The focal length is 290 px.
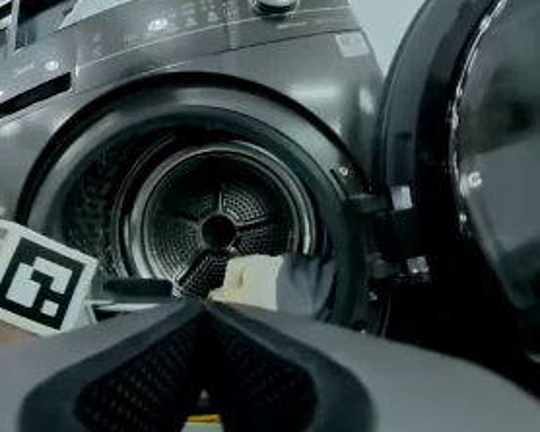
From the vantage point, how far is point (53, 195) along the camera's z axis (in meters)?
0.32

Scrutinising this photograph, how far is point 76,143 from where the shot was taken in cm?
31.0

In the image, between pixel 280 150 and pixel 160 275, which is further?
pixel 160 275

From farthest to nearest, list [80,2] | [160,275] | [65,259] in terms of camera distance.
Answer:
1. [160,275]
2. [80,2]
3. [65,259]

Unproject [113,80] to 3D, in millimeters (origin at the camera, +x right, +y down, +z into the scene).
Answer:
(-188, -163, 297)

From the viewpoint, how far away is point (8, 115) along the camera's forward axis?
0.964 ft

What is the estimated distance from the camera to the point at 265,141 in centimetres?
33.3

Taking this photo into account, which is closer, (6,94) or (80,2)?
(6,94)

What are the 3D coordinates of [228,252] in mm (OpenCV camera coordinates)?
(-110, 98, 793)

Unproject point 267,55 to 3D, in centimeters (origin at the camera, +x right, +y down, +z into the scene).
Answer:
(0.2, -18.6, 31.3)

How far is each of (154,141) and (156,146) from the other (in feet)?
0.06

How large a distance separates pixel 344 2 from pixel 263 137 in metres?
0.22

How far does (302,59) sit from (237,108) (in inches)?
3.82

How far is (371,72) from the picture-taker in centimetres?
32.9

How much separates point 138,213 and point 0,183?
0.47 m

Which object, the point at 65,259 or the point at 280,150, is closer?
the point at 65,259

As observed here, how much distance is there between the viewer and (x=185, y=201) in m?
0.79

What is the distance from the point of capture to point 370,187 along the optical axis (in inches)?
12.32

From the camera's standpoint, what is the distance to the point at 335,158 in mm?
330

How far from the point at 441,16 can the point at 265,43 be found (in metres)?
0.19

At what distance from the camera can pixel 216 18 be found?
1.009 feet

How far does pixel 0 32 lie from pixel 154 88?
2657mm

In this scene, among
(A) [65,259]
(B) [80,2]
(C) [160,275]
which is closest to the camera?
(A) [65,259]
